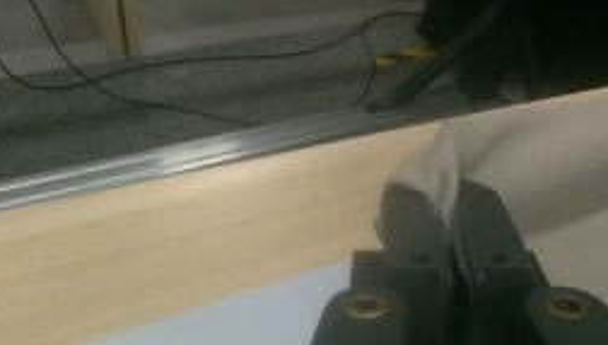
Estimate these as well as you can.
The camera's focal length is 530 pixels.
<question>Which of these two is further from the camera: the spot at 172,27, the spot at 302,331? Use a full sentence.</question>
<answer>In terms of distance to the camera, between the spot at 172,27 and the spot at 302,331 the larger belongs to the spot at 172,27.</answer>
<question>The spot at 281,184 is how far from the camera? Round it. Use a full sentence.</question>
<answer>The distance from the camera to the spot at 281,184 comes out to 0.3m.</answer>
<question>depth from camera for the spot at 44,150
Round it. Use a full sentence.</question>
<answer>In this image, the depth of the spot at 44,150 is roughly 1.2m.</answer>
